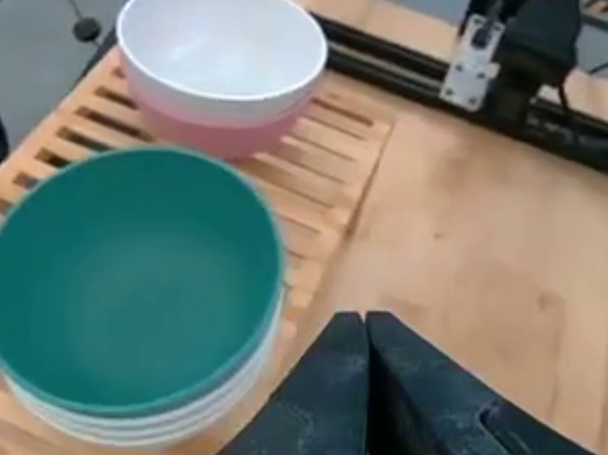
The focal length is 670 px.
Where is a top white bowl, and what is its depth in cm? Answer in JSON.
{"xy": [225, 48], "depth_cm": 53.7}
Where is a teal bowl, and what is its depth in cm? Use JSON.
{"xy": [128, 287], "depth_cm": 38.4}
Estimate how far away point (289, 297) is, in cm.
46.5
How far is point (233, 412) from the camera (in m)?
0.41
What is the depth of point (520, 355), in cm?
65.4
